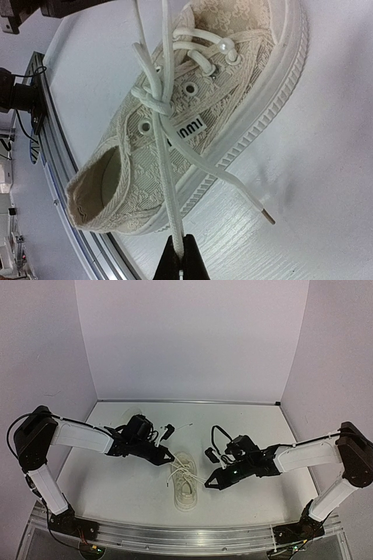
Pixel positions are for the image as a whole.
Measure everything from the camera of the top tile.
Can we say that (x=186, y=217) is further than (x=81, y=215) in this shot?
Yes

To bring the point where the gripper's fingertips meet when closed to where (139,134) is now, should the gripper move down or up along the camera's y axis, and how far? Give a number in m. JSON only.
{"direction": "up", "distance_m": 0.055}

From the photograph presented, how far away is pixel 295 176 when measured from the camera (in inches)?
4.85

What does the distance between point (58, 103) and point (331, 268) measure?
18.49 inches

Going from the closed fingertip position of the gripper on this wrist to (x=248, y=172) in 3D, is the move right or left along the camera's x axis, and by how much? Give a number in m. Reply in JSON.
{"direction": "right", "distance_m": 0.047}

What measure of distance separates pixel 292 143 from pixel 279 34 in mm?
73

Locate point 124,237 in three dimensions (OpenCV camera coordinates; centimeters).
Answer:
(-6.7, 11.3, 20.9)

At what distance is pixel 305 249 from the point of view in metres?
0.111

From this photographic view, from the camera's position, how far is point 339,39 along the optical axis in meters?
0.107

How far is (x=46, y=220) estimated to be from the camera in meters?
0.329

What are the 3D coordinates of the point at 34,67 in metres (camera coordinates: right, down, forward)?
(-0.451, -0.221, 0.473)

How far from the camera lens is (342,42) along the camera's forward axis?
0.347 ft

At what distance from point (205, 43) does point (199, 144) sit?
60 mm

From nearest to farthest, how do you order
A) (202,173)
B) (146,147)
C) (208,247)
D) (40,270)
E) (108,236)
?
(146,147) < (202,173) < (208,247) < (108,236) < (40,270)

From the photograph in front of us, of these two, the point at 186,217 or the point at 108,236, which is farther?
the point at 108,236

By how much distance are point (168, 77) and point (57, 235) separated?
1.185ft

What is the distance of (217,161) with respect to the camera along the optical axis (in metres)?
0.130

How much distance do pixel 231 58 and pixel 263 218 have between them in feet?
0.368

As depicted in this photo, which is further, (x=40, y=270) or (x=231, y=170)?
(x=40, y=270)

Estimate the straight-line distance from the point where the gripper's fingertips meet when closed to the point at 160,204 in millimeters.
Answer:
37

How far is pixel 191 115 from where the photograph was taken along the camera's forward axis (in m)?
0.109

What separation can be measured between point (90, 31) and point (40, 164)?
290 millimetres

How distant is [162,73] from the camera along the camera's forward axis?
11.4 centimetres

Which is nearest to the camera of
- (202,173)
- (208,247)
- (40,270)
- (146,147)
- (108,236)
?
(146,147)

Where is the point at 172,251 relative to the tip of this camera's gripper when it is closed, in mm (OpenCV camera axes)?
(-6, -5, -18)

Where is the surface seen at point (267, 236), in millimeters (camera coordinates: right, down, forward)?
(64, 71, 128)

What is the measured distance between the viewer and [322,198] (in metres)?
0.111
